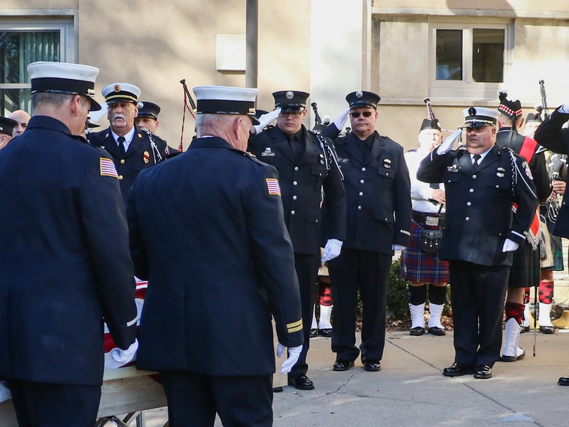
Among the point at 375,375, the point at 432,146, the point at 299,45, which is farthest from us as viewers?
the point at 299,45

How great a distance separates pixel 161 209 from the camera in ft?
16.4

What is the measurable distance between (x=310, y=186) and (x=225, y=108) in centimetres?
421

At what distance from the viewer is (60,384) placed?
14.0 feet

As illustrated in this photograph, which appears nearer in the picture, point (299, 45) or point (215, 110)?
point (215, 110)

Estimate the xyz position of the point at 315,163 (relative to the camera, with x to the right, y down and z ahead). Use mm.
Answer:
(224, -364, 9284)

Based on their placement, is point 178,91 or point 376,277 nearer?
point 376,277

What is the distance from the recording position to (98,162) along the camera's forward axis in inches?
174

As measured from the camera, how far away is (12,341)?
4.26 m

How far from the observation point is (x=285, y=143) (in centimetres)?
936

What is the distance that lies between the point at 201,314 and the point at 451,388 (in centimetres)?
426

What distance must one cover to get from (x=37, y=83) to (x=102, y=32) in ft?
34.2

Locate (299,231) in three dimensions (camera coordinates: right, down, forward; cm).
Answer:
(10, 14, 917)

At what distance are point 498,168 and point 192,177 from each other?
5.12 m

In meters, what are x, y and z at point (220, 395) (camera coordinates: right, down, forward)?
(-0.25, 0.73, 4.94)

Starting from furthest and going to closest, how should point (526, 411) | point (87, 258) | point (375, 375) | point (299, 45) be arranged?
point (299, 45) → point (375, 375) → point (526, 411) → point (87, 258)

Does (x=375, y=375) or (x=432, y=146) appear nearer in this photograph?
(x=375, y=375)

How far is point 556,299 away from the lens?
514 inches

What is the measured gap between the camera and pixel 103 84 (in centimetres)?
1536

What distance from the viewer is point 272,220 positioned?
16.2 ft

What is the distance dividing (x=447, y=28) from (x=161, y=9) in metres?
3.34

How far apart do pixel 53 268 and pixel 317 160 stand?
510cm

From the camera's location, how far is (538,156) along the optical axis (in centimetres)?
1003
